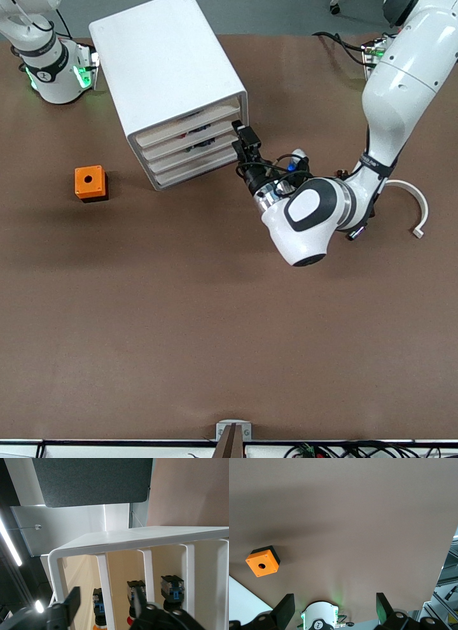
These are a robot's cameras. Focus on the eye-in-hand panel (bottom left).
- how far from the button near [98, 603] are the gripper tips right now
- 8.9 cm.
